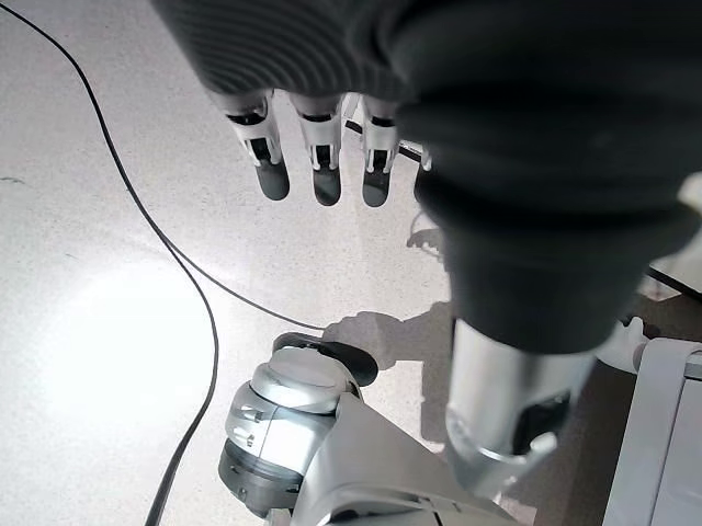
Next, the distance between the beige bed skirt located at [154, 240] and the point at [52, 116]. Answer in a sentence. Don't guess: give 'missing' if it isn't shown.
missing
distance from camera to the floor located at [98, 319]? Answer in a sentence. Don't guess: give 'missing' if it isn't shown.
The camera is 0.599m from the floor located at [98, 319].
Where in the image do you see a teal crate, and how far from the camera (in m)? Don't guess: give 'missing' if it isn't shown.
missing
